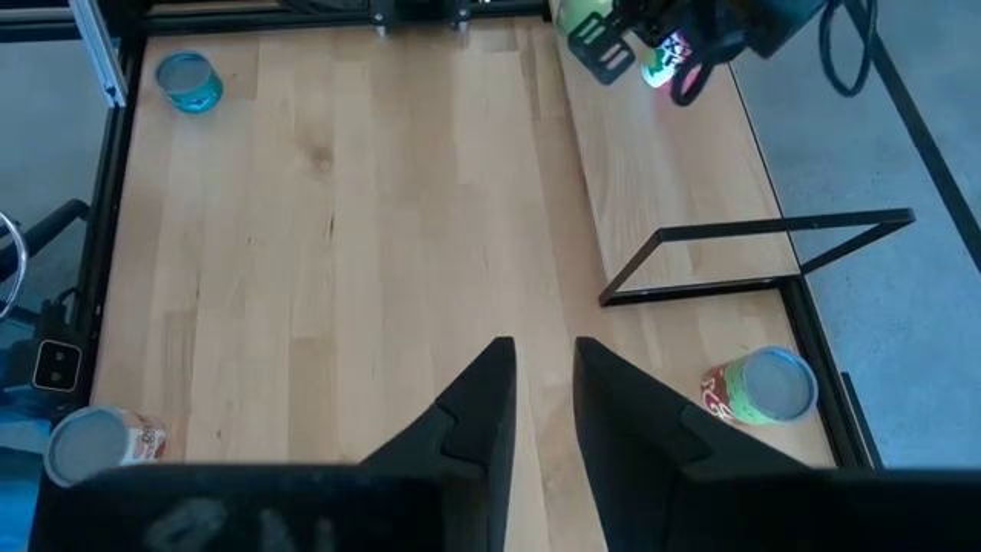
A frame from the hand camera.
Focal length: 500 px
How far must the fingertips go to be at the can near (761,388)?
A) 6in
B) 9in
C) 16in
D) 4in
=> C) 16in
